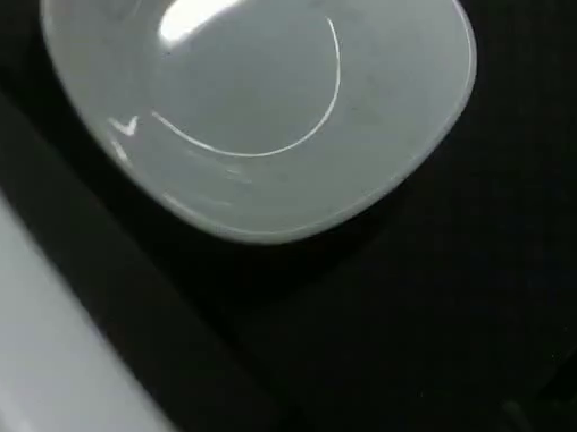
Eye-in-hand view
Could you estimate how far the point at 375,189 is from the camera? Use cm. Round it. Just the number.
32
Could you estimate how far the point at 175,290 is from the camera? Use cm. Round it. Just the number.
31
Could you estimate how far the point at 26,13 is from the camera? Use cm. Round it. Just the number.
33
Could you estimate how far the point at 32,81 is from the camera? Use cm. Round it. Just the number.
32
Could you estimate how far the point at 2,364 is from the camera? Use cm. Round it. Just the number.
16
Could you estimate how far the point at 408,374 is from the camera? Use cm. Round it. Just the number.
33
